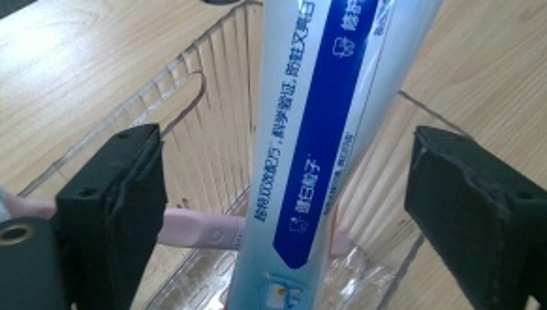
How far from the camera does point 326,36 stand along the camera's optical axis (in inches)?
3.82

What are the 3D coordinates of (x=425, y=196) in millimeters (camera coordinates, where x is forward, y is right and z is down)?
(97, 36, 10)

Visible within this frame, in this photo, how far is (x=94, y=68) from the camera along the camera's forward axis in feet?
0.893

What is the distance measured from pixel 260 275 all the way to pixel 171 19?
23.5cm

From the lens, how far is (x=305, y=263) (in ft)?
0.384

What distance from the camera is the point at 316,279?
0.385 feet

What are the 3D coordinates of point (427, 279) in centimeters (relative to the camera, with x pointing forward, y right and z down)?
(20.7, 7.8, 6.3)

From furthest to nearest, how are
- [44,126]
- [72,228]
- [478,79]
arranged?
1. [478,79]
2. [44,126]
3. [72,228]

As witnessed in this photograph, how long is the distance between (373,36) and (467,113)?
0.192 metres

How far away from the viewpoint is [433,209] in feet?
0.310

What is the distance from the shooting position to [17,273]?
2.35 inches

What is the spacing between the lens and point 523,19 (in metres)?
0.309

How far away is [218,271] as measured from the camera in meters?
0.204

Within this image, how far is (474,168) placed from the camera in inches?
3.28

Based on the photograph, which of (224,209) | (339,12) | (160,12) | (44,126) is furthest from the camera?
(160,12)

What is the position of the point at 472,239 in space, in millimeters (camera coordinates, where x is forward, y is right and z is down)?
(81, 39, 17)

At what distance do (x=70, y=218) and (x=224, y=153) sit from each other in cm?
11.5

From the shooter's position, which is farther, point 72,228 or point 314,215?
point 314,215

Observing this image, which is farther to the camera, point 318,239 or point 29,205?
point 318,239

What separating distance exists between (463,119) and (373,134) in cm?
18.2

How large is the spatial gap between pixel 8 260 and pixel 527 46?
1.097ft
